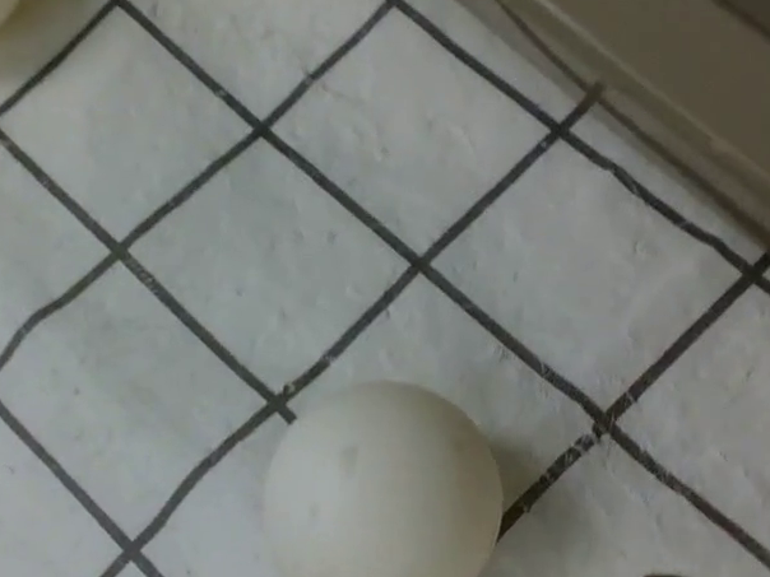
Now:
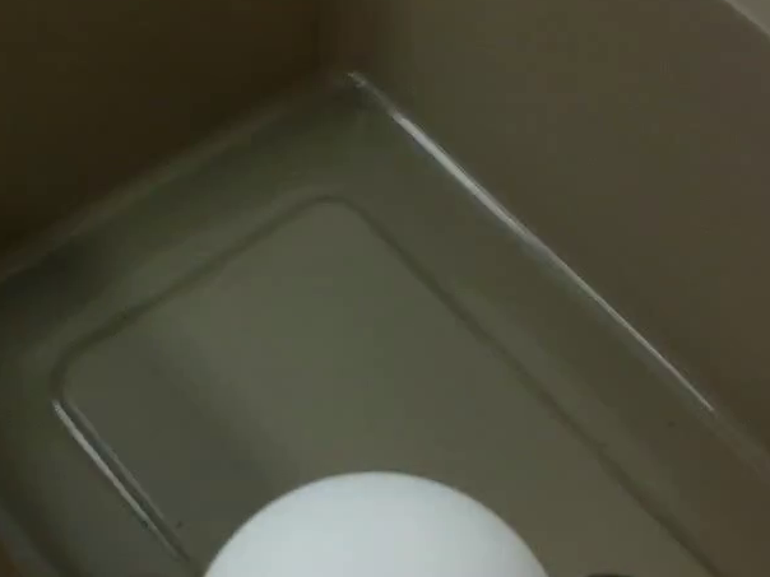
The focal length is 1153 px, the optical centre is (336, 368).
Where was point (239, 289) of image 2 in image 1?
out of view
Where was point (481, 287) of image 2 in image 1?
out of view
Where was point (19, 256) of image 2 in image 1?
out of view
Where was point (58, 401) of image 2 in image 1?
out of view
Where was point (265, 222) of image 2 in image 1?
out of view
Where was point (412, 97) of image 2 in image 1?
out of view
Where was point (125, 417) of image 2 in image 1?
out of view
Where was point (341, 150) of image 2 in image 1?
out of view
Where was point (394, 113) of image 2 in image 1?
out of view
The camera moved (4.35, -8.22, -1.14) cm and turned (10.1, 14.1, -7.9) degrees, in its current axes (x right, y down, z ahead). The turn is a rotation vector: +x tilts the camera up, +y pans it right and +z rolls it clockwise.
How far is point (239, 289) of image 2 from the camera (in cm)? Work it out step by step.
Match in image 1: out of view, so can't triangulate
Depth ≈ 30.7 cm
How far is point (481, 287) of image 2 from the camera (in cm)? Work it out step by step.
Match in image 1: out of view, so can't triangulate
Depth ≈ 31.7 cm
